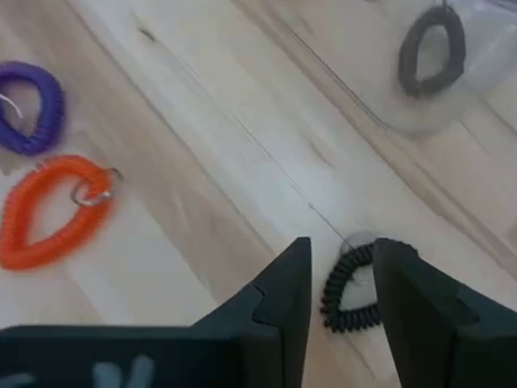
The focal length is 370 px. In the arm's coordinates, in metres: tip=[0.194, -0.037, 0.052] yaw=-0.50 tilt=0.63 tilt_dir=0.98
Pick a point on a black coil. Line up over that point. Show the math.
Black coil: pixel (353, 289)
Going straight down, the gripper lands at: (321, 264)
Error right in the image ≈ 0.015 m
Error up in the image ≈ -0.011 m
Image right, in the arm's axes = (cos(yaw), sin(yaw)) = (cos(-0.50), sin(-0.50)) = (0.878, -0.479)
Image up, in the arm's axes = (-sin(yaw), cos(yaw)) = (0.479, 0.878)
Move = error right · image right + error up · image up = 0.015 · (0.878, -0.479) + (-0.011) · (0.479, 0.878) = (0.008, -0.017) m
Target = tip + move = (0.194, -0.037) + (0.008, -0.017) = (0.202, -0.054) m
Length of the move = √(0.008² + (-0.017)²) = 0.019 m
Already lined up (within 0.02 m)? 0.019 < 0.02, so yes
